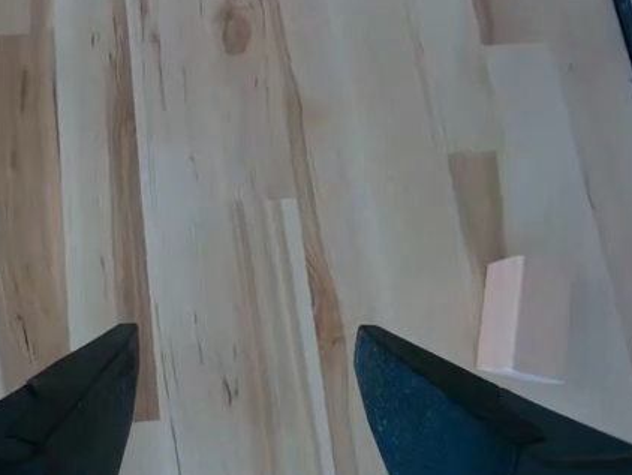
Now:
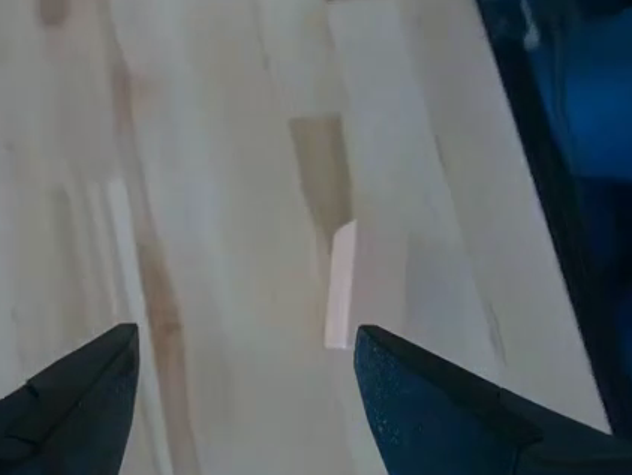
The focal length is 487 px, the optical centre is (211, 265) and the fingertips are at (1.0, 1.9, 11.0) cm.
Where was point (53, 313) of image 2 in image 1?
[230, 320]
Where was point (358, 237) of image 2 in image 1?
[524, 272]
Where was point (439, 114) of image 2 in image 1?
[590, 160]
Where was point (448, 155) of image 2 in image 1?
[598, 199]
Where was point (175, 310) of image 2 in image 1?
[340, 325]
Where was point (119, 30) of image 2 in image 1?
[294, 63]
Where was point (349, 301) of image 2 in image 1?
[515, 332]
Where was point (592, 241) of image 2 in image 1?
out of view
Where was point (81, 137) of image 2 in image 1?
[257, 155]
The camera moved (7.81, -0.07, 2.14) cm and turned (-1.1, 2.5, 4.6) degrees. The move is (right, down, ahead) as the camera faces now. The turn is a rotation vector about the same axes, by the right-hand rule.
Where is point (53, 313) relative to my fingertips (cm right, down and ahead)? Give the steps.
Same point in image 1: (230, 320)
Lens distortion: small
Corrected for the turn = (230, 320) rotated by (1.1, -2.5, -4.6) degrees = (213, 310)
Shift in x = 213 − 53 = 160 px
Pixels from centre = 213 − 211 = 2 px
Depth = (focal length × move right − pixels from centre × move ahead) ÷ shift = (487 × 7.81 − 2 × 2.14) ÷ 160 = (3803.47 − 4.28) ÷ 160 = 3799.19 ÷ 160 = 23.7 cm
Right of the camera = (x − centre x) × depth ÷ focal length = (53 − 211) × 23.7 ÷ 487 = -7.7 cm
Down from the camera = (y − centre y) × depth ÷ focal length = (313 − 265) × 23.7 ÷ 487 = 2.3 cm
Offset = (right, down, depth) − fingertips = (-7.7, 2.3, 23.7) − (1.0, 1.9, 11.0) = (-8.7, 0.4, 12.7) cm
Between the fingers? no
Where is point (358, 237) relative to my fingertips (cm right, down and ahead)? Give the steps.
Same point in image 1: (524, 272)
Lens distortion: small
Corrected for the turn = (524, 272) rotated by (1.1, -2.5, -4.6) degrees = (494, 239)
Shift in x = 494 − 358 = 136 px
Pixels from centre = 494 − 211 = 283 px
Depth = (focal length × move right − pixels from centre × move ahead) ÷ shift = (487 × 7.81 − 283 × 2.14) ÷ 136 = (3803.47 − 605.62) ÷ 136 = 3197.85 ÷ 136 = 23.5 cm
Right of the camera = (x − centre x) × depth ÷ focal length = (358 − 211) × 23.5 ÷ 487 = 7.1 cm
Down from the camera = (y − centre y) × depth ÷ focal length = (237 − 265) × 23.5 ÷ 487 = -1.4 cm
Offset = (right, down, depth) − fingertips = (7.1, -1.4, 23.5) − (1.0, 1.9, 11.0) = (6.1, -3.3, 12.5) cm
Between the fingers? no
